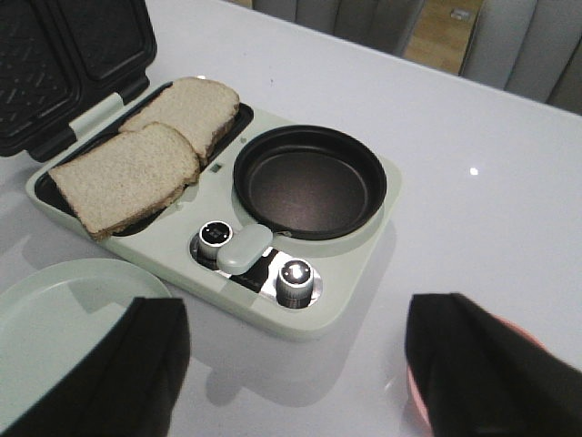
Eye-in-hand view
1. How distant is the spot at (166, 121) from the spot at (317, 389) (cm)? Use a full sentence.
As the crow flies, the spot at (317, 389) to the spot at (166, 121) is 33.4 cm.
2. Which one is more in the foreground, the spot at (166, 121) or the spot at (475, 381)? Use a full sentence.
In the comparison between the spot at (166, 121) and the spot at (475, 381), the closer to the camera is the spot at (475, 381).
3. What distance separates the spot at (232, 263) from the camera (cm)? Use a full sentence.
Relative to the camera, the spot at (232, 263) sits at a depth of 36.3 cm.
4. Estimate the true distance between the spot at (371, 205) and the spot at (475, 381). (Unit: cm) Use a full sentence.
The vector from the spot at (371, 205) to the spot at (475, 381) has a length of 39.5 cm.
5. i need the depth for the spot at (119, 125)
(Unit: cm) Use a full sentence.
The distance between the lens and the spot at (119, 125) is 54.1 cm.
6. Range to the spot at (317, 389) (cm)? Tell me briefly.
The depth at the spot at (317, 389) is 40.5 cm.
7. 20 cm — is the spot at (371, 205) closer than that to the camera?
no
